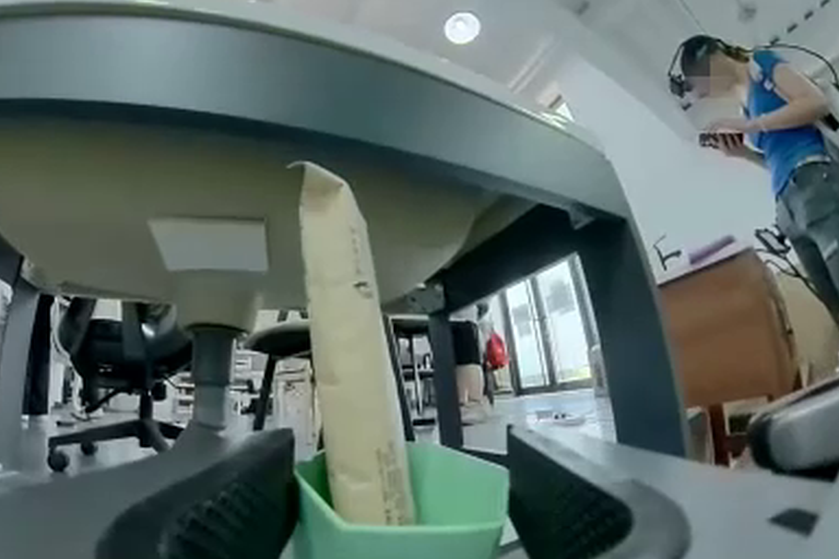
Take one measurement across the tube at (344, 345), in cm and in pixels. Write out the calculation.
True span ≈ 2.6 cm
Endpoints: (312, 351), (386, 339)
Apparent span = √((386 − 312)² + (351 − 339)²) = 75 px
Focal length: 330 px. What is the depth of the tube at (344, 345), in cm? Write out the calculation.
Distance from the camera = focal length × true span ÷ apparent span = 330 × 2.6 ÷ 75 = 11.4 cm
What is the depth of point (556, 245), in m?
0.351
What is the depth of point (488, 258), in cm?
46.5
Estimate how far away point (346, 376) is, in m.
0.110
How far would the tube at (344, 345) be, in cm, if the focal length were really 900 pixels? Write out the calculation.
Distance from the camera = focal length × true span ÷ apparent span = 900 × 2.6 ÷ 75 = 31.2 cm
